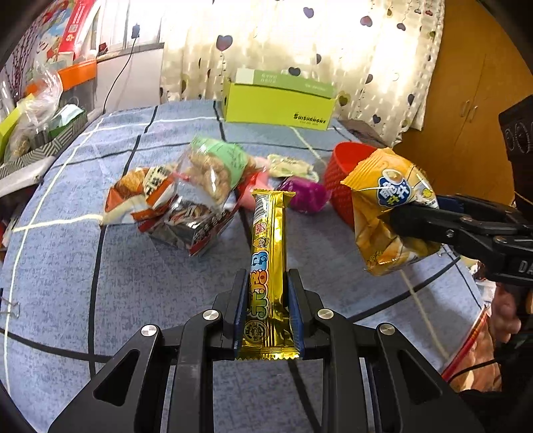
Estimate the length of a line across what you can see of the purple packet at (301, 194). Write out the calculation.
Actual size ≈ 6.0 cm
Edges: (278, 187), (326, 203)
Size in the image = √((326 − 278)² + (203 − 187)²) = 51 px
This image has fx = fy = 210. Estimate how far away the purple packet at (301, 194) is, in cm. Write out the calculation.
Distance from the camera = focal length × actual size / size in the image = 210 × 6.0 / 51 = 24.7 cm
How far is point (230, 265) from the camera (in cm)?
18.4
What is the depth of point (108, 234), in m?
0.174
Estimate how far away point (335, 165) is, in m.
0.255
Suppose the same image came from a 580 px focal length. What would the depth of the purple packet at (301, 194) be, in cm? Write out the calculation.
Distance from the camera = focal length × actual size / size in the image = 580 × 6.0 / 51 = 68.2 cm
